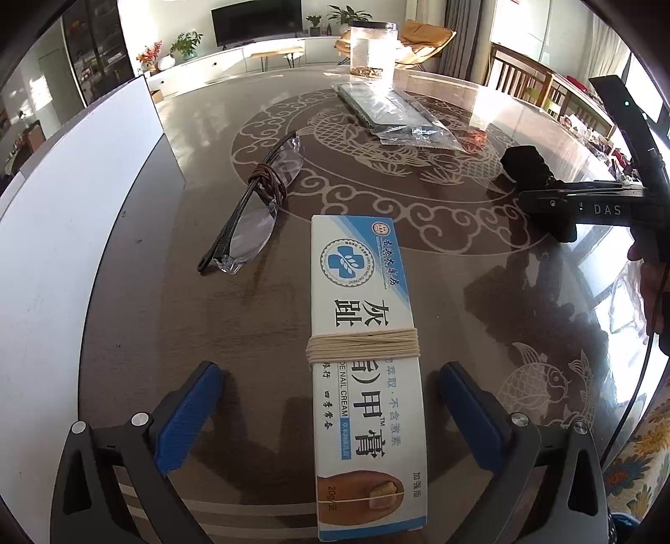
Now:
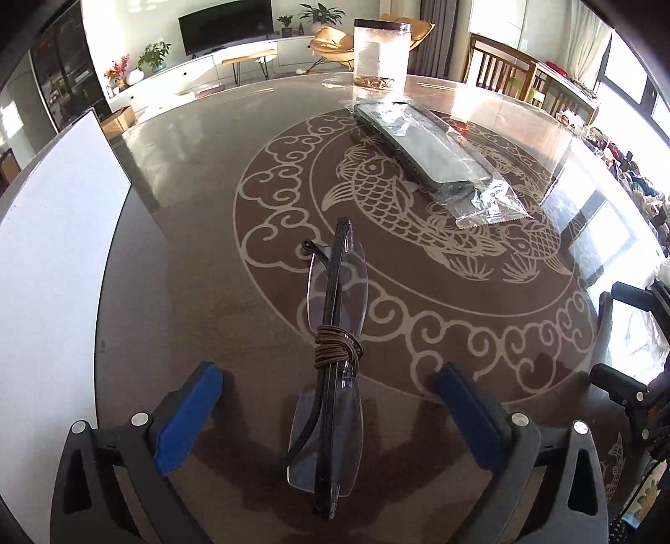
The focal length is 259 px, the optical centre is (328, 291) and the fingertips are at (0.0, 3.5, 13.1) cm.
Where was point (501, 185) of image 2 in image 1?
[440, 131]
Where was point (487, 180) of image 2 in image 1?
[427, 126]
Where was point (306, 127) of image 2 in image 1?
[297, 98]
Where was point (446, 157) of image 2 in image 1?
[394, 112]
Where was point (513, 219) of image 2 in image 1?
[443, 148]
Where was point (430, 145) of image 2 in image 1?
[385, 106]
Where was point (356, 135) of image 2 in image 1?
[333, 103]
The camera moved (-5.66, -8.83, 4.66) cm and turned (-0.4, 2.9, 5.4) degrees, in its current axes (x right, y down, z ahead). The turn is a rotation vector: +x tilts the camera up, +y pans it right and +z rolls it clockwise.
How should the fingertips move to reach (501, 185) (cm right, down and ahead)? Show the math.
In image 1: (440, 131)
Lens distortion: too large to triangulate
Depth ≈ 16.9 cm
Right of the camera ≈ 14.5 cm
Down from the camera ≈ -9.0 cm
Offset = (right, down, depth) − fingertips = (14.5, -9.0, 16.9) − (0.0, 3.5, 13.1) = (14.5, -12.5, 3.8) cm
Between the fingers? no
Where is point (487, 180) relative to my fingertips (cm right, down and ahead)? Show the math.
In image 1: (427, 126)
Lens distortion: too large to triangulate
Depth ≈ 16.8 cm
Right of the camera ≈ 12.9 cm
Down from the camera ≈ -9.0 cm
Offset = (right, down, depth) − fingertips = (12.9, -9.0, 16.8) − (0.0, 3.5, 13.1) = (12.9, -12.5, 3.7) cm
Between the fingers? no
